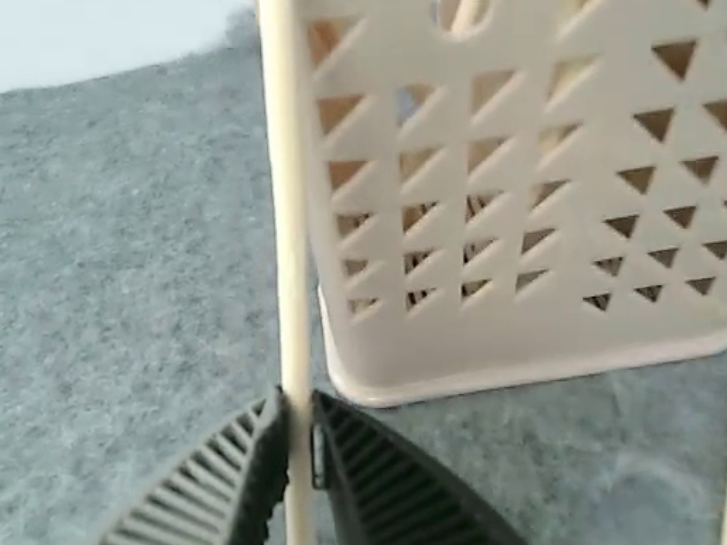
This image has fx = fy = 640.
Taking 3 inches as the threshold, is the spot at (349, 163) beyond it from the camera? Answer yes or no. yes
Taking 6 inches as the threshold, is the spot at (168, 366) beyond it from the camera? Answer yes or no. yes
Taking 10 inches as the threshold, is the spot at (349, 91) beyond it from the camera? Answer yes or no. no
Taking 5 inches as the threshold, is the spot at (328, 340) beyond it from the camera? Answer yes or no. yes
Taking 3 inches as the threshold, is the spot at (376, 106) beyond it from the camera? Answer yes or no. yes
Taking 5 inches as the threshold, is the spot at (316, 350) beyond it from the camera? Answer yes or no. yes
